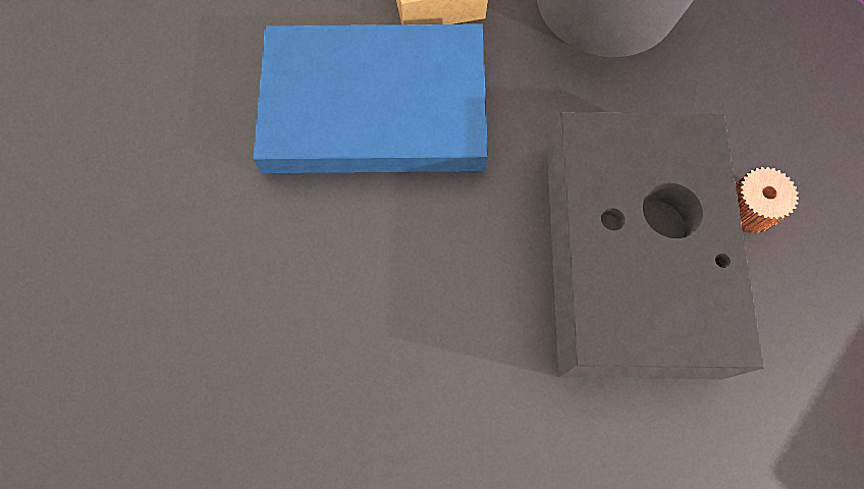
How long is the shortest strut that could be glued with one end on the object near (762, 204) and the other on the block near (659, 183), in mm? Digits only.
14

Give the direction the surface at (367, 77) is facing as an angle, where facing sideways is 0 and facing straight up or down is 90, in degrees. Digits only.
90

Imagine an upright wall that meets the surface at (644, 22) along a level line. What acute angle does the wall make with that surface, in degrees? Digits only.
4

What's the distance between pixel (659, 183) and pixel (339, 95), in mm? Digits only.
192

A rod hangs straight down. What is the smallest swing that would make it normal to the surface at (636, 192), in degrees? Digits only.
0

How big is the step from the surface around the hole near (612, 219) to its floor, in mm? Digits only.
9

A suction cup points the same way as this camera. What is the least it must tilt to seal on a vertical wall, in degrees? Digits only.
71

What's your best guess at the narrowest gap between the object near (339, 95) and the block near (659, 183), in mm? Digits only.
39

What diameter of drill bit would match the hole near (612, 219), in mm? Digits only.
13

